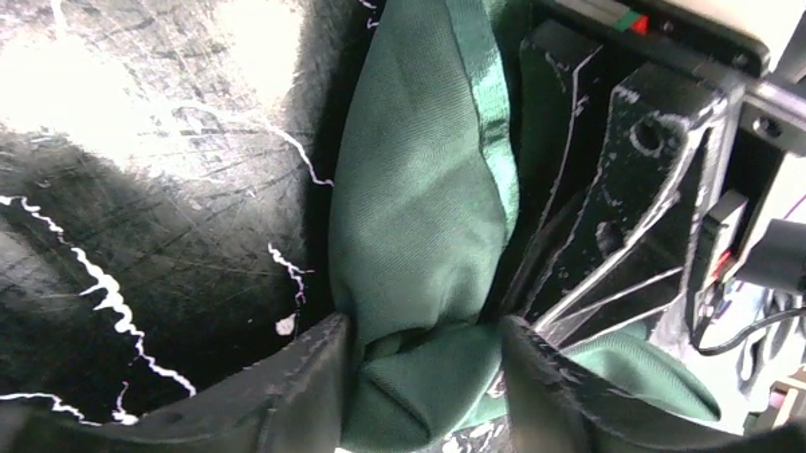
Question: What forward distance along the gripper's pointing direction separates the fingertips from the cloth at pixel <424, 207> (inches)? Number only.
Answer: 0.7

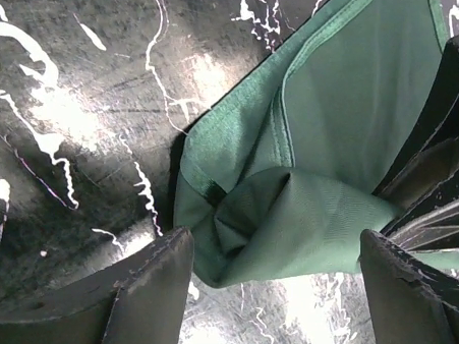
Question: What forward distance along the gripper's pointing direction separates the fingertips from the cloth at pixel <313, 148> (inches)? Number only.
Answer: 2.9

